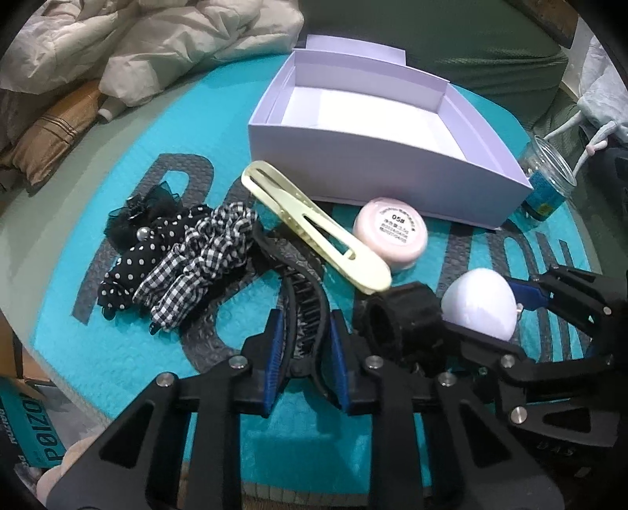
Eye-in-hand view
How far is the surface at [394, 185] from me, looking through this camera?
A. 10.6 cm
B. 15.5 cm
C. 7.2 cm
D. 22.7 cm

B

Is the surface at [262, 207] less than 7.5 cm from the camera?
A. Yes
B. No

B

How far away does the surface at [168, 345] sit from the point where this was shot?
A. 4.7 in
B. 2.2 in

A

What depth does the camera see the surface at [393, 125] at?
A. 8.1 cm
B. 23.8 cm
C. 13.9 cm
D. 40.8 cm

B

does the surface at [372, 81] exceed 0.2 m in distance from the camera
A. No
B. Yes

B

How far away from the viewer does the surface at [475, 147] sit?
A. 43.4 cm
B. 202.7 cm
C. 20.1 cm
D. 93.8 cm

C

